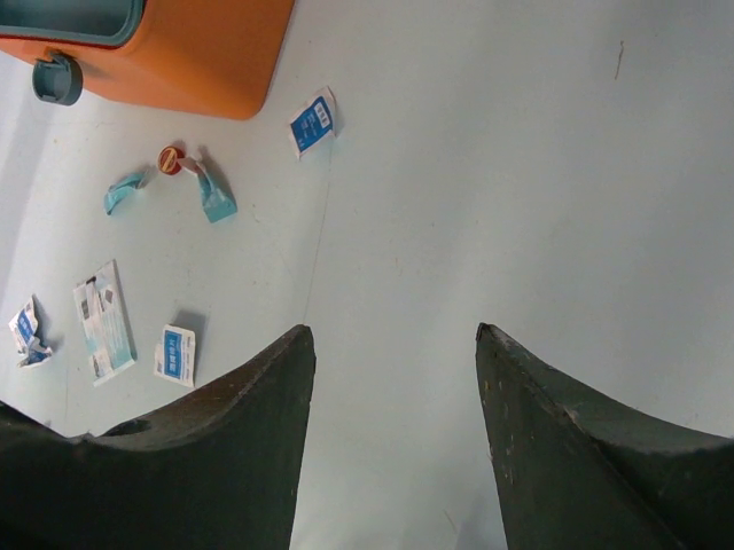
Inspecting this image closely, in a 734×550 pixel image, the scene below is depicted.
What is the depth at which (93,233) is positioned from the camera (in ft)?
1.668

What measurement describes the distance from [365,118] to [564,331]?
0.701 feet

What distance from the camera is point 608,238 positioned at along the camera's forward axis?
0.287 metres

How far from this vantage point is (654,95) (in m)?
0.285

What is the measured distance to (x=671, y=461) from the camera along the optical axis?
0.043m

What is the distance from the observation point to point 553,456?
75mm

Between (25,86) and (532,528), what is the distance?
2.375 feet

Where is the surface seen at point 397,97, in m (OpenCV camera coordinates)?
(0.023, -0.132, 0.367)

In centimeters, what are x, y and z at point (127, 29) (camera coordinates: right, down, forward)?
(-15.0, -15.5, 31.8)

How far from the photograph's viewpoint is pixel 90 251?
0.507 meters

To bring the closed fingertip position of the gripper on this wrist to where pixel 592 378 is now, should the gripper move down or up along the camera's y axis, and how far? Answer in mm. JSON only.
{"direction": "down", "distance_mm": 43}

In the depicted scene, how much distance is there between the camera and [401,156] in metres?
0.359

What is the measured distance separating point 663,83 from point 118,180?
1.562 ft

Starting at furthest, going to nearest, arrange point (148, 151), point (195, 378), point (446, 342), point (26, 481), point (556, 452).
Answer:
point (148, 151) → point (195, 378) → point (446, 342) → point (556, 452) → point (26, 481)

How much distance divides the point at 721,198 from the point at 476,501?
230mm

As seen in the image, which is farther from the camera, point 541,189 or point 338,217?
point 338,217

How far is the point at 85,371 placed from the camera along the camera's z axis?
487 mm

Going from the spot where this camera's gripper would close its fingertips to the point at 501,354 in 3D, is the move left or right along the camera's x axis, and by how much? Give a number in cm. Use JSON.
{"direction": "right", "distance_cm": 2.3}

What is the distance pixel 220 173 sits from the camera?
0.439m

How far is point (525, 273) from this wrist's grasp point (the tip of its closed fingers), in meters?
0.184

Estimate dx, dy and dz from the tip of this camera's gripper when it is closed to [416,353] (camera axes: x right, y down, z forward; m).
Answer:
(0.026, 0.036, 0.185)

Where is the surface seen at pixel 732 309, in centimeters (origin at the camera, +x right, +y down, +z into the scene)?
(19.8, 1.9, 25.4)

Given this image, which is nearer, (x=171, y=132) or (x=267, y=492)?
(x=267, y=492)

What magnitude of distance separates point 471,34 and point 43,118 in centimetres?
49.8

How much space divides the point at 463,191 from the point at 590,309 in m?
0.113

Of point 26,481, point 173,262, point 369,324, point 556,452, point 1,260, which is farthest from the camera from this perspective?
point 1,260
